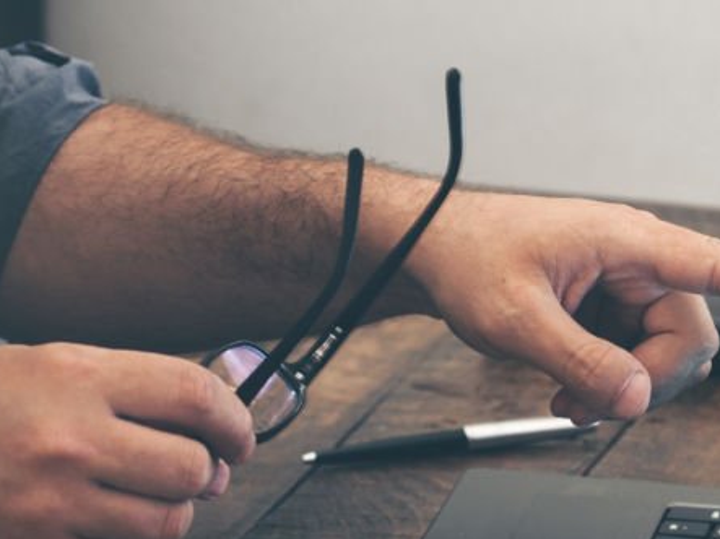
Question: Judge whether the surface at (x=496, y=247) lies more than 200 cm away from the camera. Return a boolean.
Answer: false

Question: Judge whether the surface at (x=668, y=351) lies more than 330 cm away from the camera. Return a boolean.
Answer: false

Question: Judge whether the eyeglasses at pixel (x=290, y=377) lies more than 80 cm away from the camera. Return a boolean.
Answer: true

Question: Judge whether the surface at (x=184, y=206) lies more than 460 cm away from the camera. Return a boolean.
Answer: false

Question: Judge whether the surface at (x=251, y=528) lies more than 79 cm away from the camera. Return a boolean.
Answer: true

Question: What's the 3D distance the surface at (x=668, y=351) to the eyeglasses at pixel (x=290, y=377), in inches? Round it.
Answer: About 9 in.

